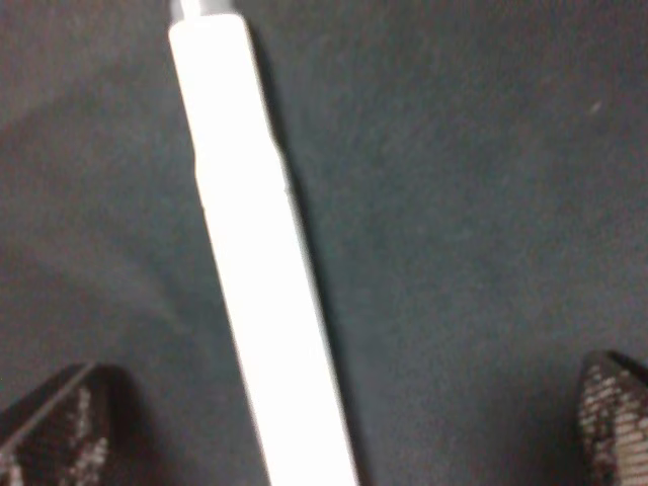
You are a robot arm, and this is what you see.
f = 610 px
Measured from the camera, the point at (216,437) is 134 mm away.
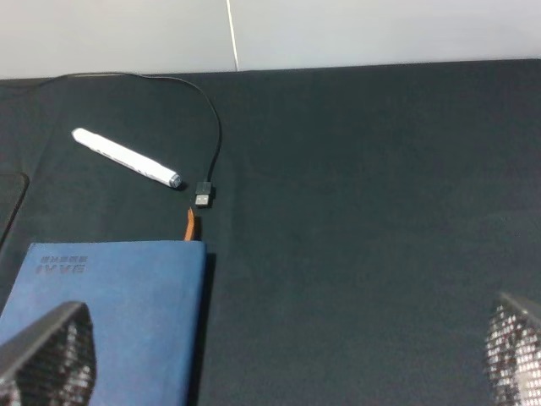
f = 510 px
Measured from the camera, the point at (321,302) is 426 mm away.
